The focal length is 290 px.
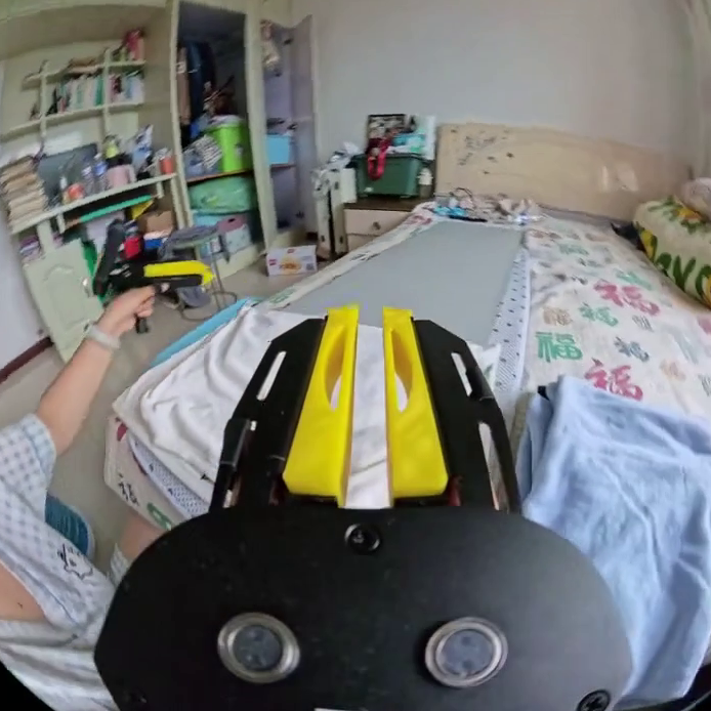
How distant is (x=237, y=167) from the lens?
89.92 inches

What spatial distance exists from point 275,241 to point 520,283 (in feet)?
8.806

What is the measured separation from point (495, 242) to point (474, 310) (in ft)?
2.501

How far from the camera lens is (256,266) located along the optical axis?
270.6 centimetres

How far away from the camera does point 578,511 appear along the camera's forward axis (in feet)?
0.794

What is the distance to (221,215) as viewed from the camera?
7.999 ft

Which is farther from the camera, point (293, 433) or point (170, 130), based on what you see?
point (170, 130)

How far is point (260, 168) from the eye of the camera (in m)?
2.279

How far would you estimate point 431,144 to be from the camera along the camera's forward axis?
200.8cm

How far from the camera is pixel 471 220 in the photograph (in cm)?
166.0

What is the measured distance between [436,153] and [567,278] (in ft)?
6.376

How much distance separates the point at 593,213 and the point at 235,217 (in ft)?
10.970

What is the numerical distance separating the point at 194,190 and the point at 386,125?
188.2 cm

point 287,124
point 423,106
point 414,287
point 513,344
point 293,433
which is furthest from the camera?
point 287,124

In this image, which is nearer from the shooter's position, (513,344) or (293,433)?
(293,433)

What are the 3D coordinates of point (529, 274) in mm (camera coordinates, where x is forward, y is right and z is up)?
(885, 616, 272)

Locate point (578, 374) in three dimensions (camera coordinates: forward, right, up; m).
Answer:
(0.484, 0.447, -0.053)

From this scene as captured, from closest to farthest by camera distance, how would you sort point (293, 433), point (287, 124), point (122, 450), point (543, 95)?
point (293, 433) < point (122, 450) < point (543, 95) < point (287, 124)

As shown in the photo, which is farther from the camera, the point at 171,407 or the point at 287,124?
the point at 287,124

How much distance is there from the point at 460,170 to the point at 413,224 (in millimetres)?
1052

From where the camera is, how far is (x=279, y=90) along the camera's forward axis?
2270 millimetres

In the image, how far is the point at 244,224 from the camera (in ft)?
8.807

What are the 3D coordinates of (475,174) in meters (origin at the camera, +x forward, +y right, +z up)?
(2.019, 1.032, 1.512)
